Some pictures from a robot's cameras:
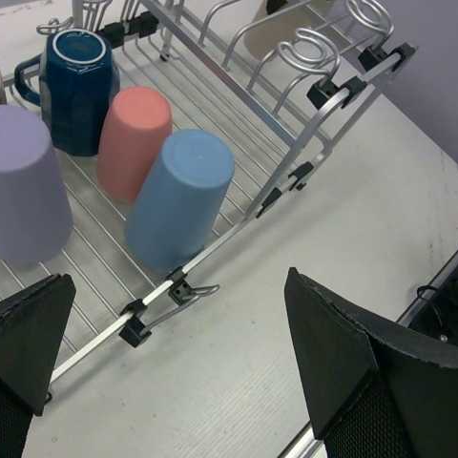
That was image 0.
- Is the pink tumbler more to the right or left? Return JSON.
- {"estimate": "left"}
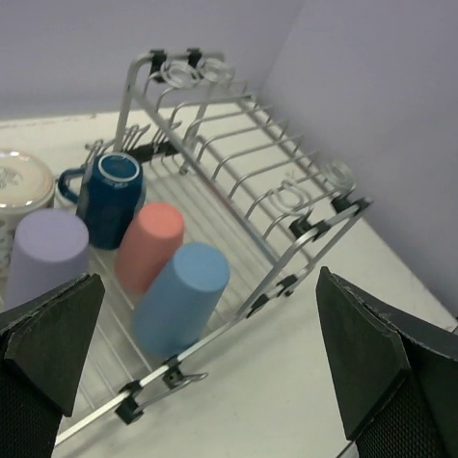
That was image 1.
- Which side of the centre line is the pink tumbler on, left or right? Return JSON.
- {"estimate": "left"}
